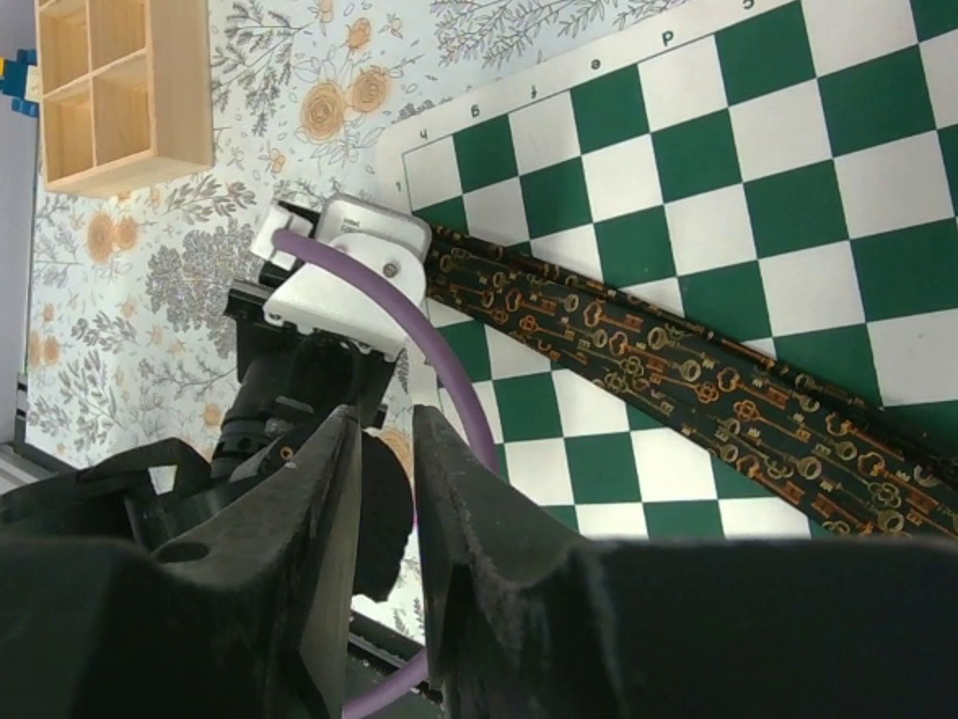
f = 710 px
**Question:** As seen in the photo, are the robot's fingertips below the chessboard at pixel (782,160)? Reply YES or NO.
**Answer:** YES

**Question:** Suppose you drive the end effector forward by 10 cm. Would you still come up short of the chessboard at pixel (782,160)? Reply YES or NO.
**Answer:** YES

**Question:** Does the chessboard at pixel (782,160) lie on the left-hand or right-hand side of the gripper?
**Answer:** right

